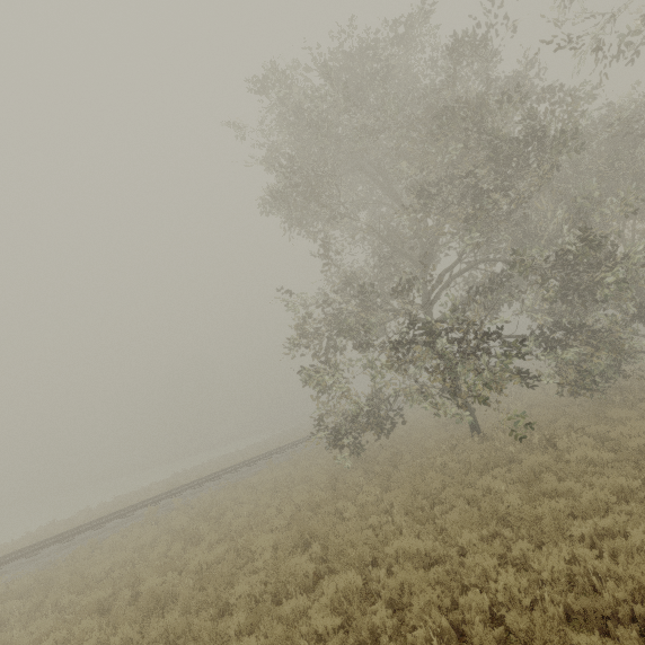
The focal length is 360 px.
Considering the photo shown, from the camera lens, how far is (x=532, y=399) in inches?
731

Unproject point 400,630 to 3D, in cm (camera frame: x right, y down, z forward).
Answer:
(124, 487, 549)

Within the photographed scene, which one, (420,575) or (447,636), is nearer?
(447,636)

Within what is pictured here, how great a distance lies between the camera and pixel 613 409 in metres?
11.8

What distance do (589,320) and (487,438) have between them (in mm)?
5830

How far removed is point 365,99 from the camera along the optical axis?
42.8 feet

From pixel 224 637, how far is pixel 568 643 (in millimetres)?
5464

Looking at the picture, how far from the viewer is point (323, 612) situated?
5.93 metres

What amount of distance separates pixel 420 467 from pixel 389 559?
5829mm

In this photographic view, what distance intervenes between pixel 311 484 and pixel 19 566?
12.1m

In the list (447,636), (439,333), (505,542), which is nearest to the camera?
(447,636)

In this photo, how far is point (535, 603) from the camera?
16.7 ft

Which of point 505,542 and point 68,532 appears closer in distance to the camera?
point 505,542

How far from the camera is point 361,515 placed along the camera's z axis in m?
10.0

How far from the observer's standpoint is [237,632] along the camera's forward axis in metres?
6.19

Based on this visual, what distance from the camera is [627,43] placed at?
32.2ft

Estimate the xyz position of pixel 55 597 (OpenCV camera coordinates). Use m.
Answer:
(-7.26, 7.51, 9.80)

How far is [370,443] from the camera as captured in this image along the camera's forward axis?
62.5 feet

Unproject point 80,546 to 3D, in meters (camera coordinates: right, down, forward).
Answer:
(-9.63, 8.96, 14.38)

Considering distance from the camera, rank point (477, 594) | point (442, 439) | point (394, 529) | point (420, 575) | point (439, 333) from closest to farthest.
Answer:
point (477, 594)
point (420, 575)
point (394, 529)
point (439, 333)
point (442, 439)

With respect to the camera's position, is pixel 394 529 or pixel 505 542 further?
pixel 394 529
